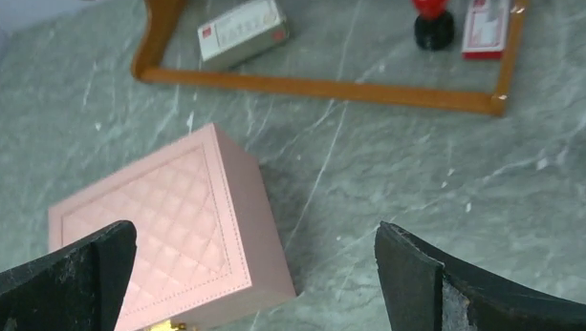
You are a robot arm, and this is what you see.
Prompt: Is point (585, 236) nearer the camera than point (264, 306) is? Reply YES or NO.
Response: YES

Prompt: Along the viewing direction, how far away is point (303, 51)?
Response: about 54.2 cm

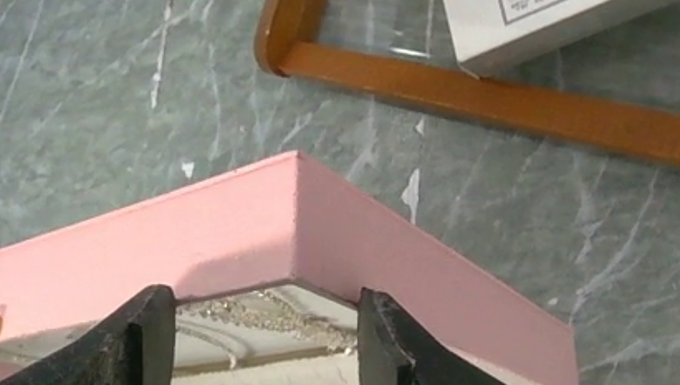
Prompt: Is point (488, 318) nearer the camera than point (139, 116) is? Reply YES or NO.
Response: YES

Prompt: Along the viewing direction, how far away is point (660, 227)?
Response: about 32.9 cm

